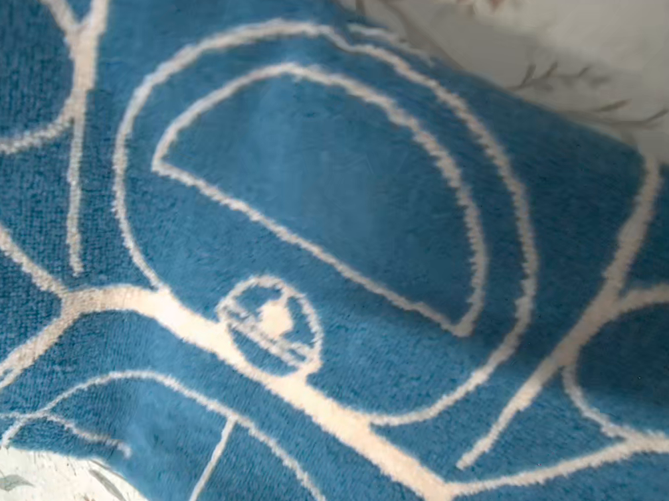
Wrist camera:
- What's the range from the camera to the spot at <284, 342>? No need to be exact.
- ~14 centimeters
- For this image, determine the depth of the spot at <51, 416>. No need to be exact.
- ~17 centimeters
- What's the as-the-crow-flies distance from the spot at <122, 119> to the spot at <284, 342>? No need to be exact.
- ~8 centimeters
- Nearer to camera: the spot at <56, 109>, or the spot at <226, 328>?
- the spot at <56, 109>
- Work out how far the spot at <552, 87> is from the camera's viewpoint. No need to be exact.
- ~13 centimeters
